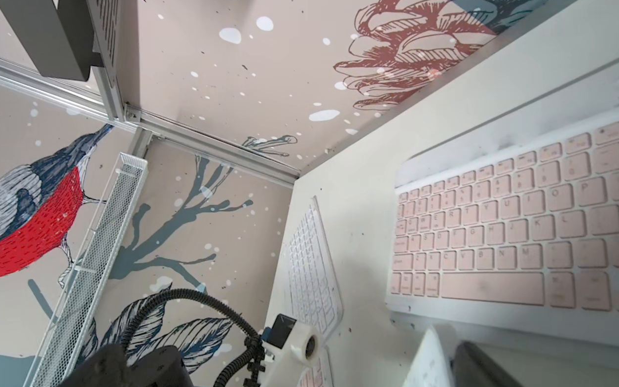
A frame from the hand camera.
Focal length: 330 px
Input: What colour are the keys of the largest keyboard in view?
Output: Light pink
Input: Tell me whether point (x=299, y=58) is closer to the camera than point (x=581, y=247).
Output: No.
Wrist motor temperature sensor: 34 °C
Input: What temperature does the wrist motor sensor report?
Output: 34 °C
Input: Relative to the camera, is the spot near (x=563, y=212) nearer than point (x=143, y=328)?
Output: Yes.
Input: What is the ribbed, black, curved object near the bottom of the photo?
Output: It is a flexible cable or hose.
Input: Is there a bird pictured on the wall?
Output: Yes, the wall has a picture of a bird on it.
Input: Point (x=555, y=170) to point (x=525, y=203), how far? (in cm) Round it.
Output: 3
